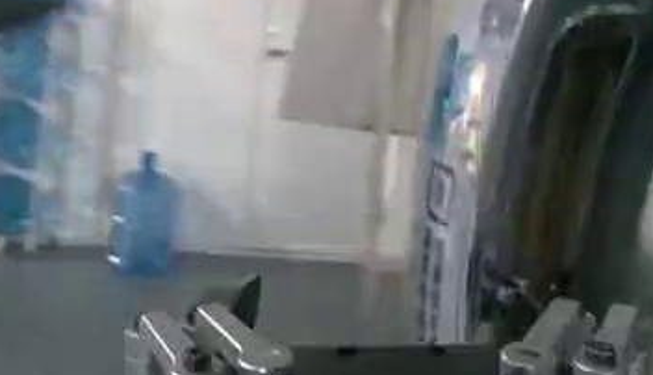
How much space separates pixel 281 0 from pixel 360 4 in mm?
1864

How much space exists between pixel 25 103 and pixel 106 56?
0.463 m

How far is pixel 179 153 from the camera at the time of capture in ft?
10.312

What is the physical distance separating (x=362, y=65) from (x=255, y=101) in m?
1.790

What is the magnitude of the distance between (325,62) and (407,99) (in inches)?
9.17

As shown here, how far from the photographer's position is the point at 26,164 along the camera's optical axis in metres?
2.701

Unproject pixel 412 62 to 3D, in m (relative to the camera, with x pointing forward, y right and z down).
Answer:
(1.473, 0.214, -0.310)

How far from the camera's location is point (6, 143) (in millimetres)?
2669

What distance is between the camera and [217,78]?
3132mm

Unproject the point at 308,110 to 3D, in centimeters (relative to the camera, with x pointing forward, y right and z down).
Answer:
(145.3, -4.1, -18.6)

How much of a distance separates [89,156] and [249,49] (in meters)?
0.956

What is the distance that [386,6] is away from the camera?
1404 millimetres

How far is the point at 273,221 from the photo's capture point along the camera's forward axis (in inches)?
128.08

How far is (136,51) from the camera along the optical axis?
119.88 inches

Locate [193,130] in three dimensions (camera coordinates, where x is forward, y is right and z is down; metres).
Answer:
(3.143, -0.681, -0.296)

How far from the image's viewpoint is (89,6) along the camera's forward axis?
2.908 meters

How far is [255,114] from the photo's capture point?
3183mm
